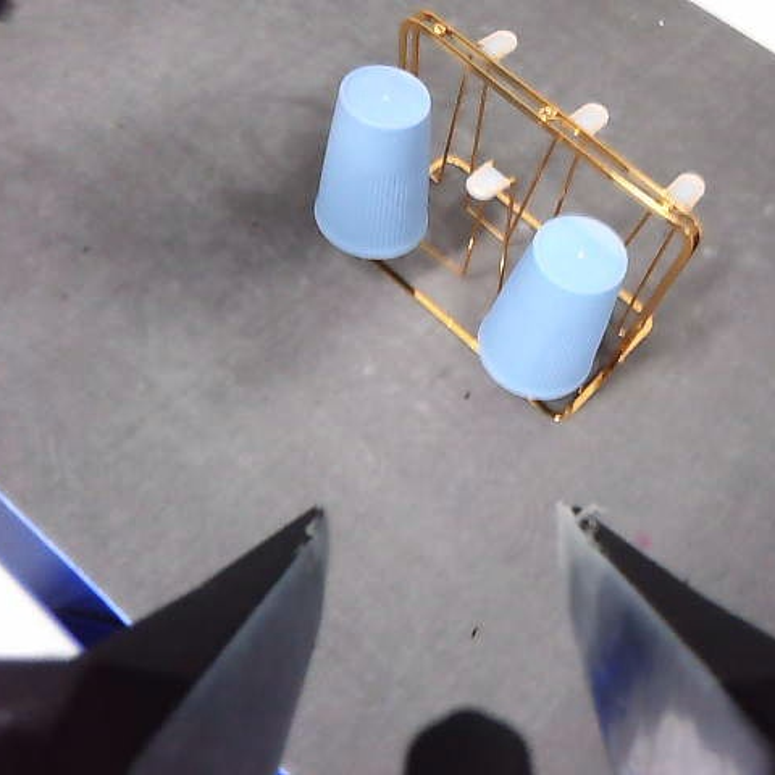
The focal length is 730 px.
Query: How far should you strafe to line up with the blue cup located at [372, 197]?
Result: 0.054 meters left
